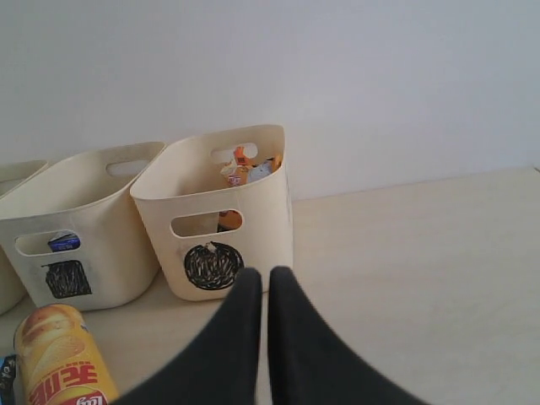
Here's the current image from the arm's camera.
[INFO] nearer of the orange-black-white bag at pixel <245, 174> and the circle bin at pixel <253, 211>: the circle bin
[INFO] estimated depth of the blue-and-white carton at pixel <63, 243>: 47.7 centimeters
[INFO] estimated depth of the point at <376, 15>: 58.0 centimeters
[INFO] the square bin at pixel <110, 245> depth estimate: 48.4 centimeters
